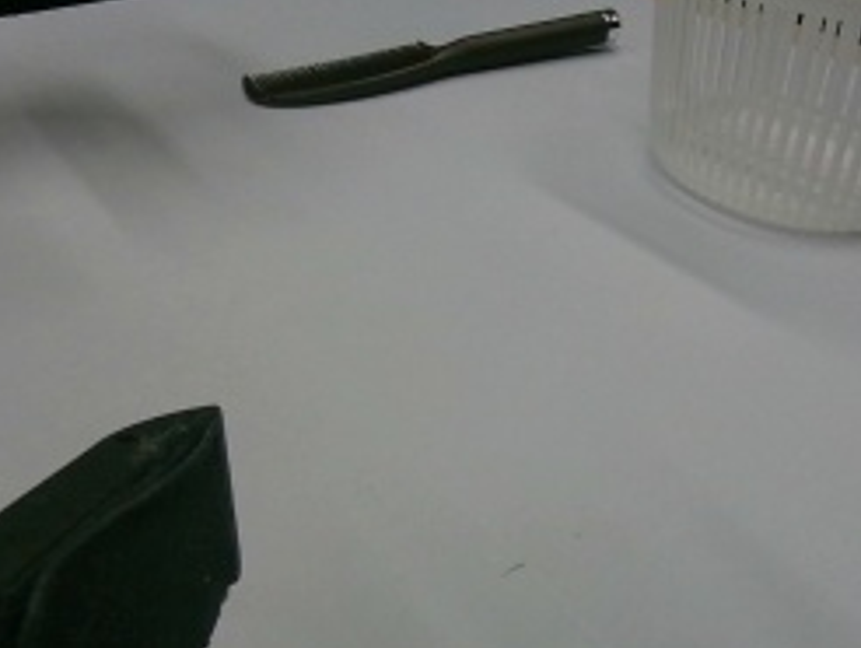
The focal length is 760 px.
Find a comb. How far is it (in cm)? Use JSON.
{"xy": [425, 61], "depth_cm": 42.8}
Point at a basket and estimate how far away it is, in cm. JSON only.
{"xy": [827, 89], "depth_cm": 27.2}
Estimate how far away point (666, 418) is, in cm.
22.8
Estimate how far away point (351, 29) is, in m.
0.51
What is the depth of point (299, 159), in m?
0.36
